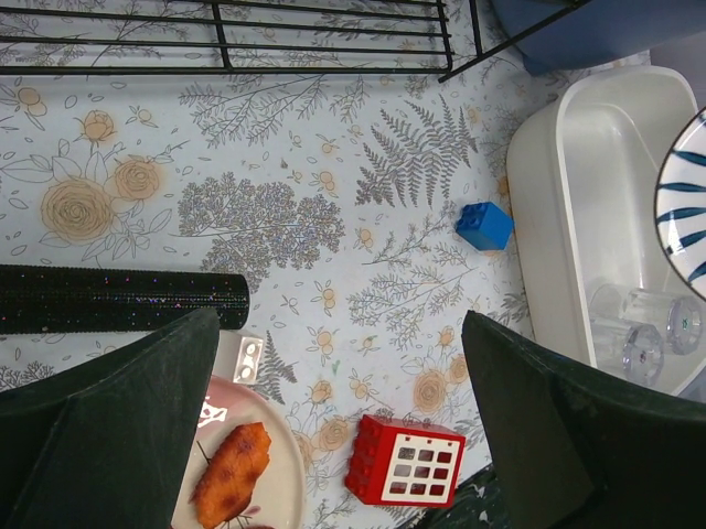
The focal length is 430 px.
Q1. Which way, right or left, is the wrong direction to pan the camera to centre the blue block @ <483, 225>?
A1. left

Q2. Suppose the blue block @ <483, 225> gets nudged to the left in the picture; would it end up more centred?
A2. yes

